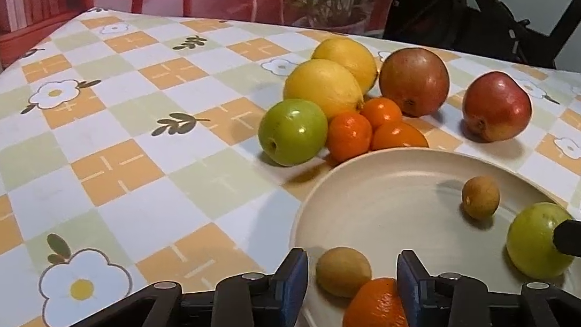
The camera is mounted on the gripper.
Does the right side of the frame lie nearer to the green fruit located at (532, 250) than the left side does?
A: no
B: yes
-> B: yes
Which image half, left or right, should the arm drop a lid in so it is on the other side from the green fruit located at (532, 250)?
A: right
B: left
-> B: left
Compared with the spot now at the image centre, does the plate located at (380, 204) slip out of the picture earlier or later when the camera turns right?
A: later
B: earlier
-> A: later
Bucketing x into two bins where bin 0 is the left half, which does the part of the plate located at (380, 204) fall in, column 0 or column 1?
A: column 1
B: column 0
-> A: column 1
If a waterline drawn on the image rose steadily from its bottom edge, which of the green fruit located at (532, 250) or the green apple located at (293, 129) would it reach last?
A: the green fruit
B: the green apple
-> B: the green apple
